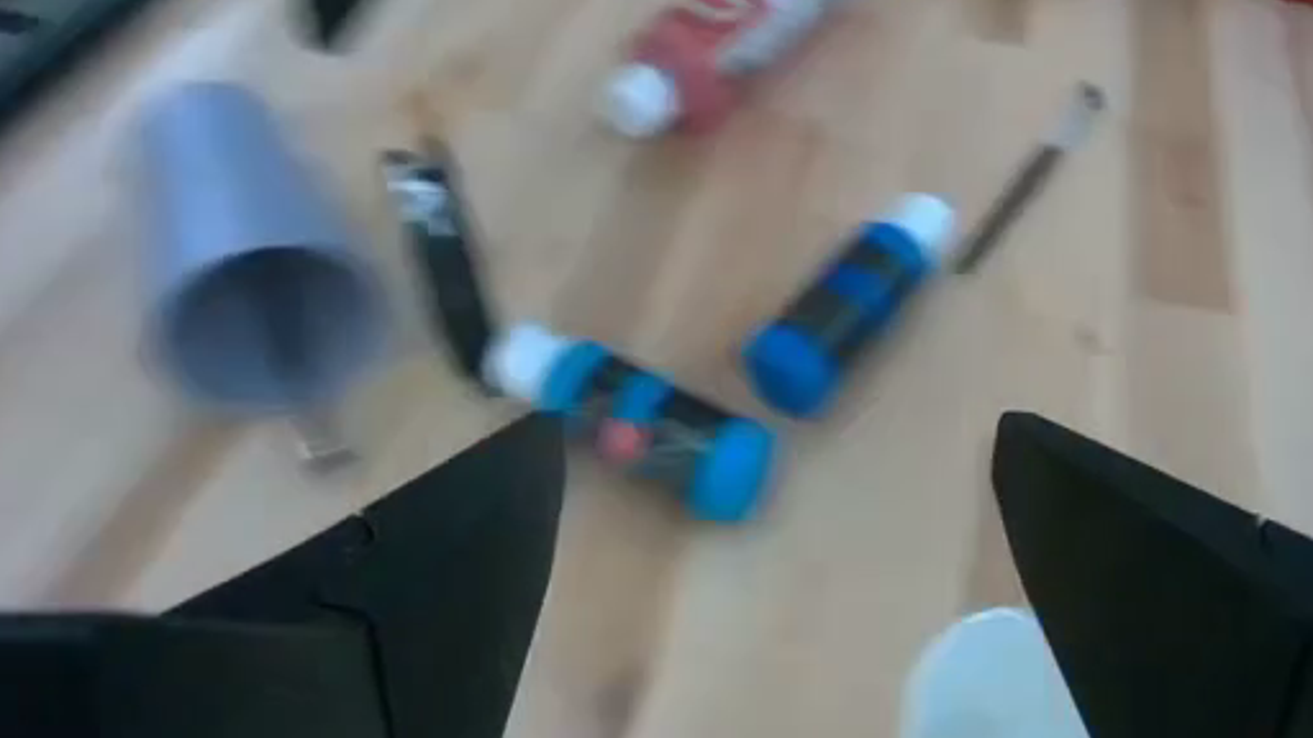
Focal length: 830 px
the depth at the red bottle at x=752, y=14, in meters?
0.376 meters.

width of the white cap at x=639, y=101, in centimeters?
Roughly 3.2 centimeters.

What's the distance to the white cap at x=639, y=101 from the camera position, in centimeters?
Looks like 35.7 centimeters.

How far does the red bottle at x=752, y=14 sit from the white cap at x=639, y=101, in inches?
About 2.7 inches.

